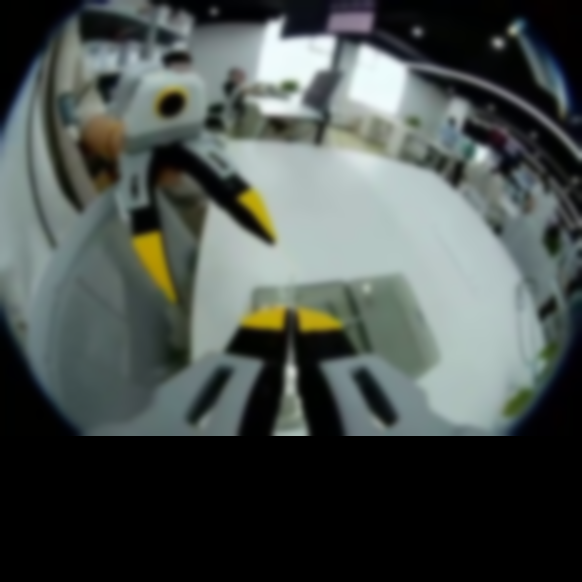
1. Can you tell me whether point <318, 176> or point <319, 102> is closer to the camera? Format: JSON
{"result": "point <318, 176>"}
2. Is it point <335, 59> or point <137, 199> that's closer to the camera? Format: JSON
{"result": "point <137, 199>"}
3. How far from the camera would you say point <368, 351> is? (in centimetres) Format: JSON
{"result_cm": 16.3}
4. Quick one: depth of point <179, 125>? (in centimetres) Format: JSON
{"result_cm": 12.4}
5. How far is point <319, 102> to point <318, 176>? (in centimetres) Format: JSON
{"result_cm": 45.2}
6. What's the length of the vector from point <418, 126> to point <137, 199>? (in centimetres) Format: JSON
{"result_cm": 432.0}
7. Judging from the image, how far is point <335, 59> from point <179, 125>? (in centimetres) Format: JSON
{"result_cm": 92.3}
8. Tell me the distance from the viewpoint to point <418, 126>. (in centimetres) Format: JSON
{"result_cm": 291.1}
